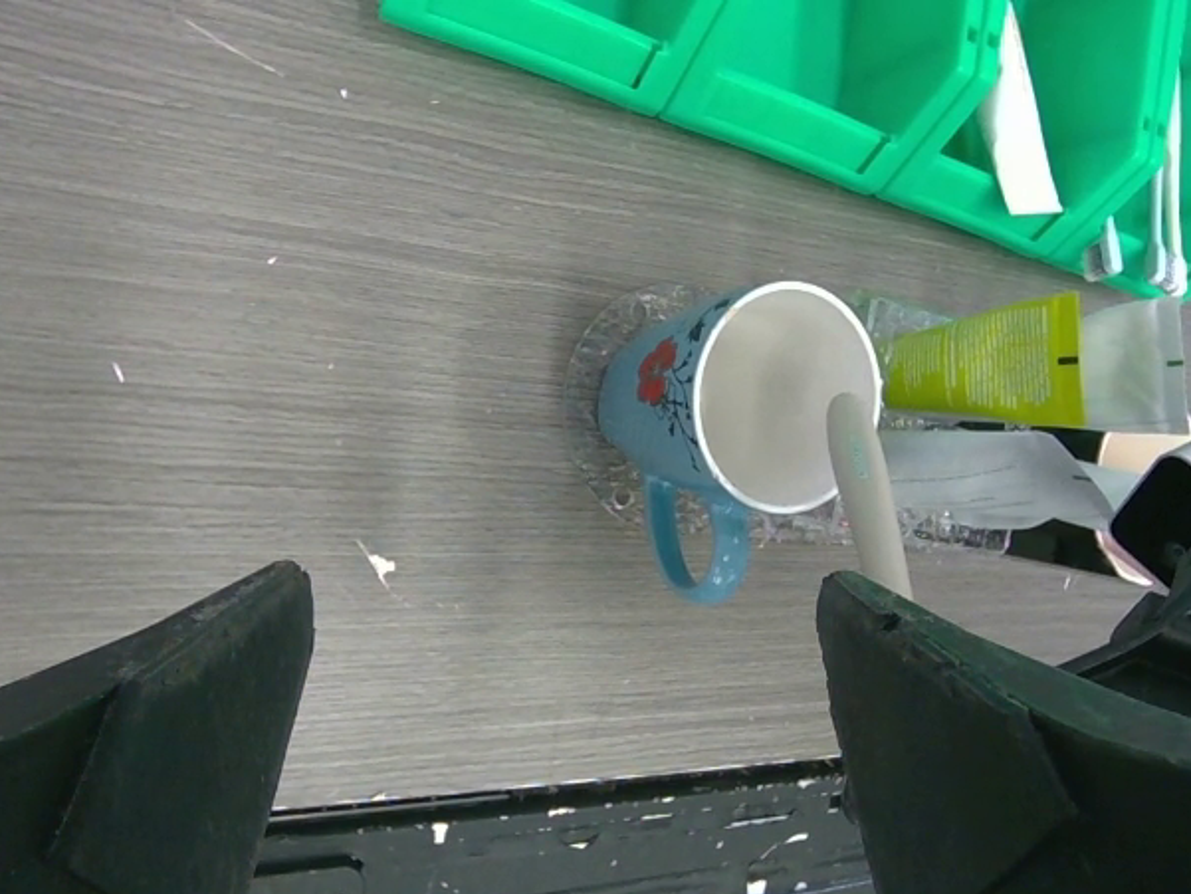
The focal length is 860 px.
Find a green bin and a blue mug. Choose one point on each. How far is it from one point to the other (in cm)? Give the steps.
Green bin: at (841, 74), depth ≈ 42.4 cm
Blue mug: at (726, 381), depth ≈ 38.2 cm
Gap in the image plane ≈ 17.1 cm
Depth gap = 42.4 - 38.2 = 4.2 cm
Straight-line distance = √(gap in the image plane² + depth gap²) = √(17.1² + 4.2²) = 17.6 cm
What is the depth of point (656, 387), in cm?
30.7
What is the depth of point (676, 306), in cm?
40.2
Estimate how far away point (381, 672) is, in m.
0.356
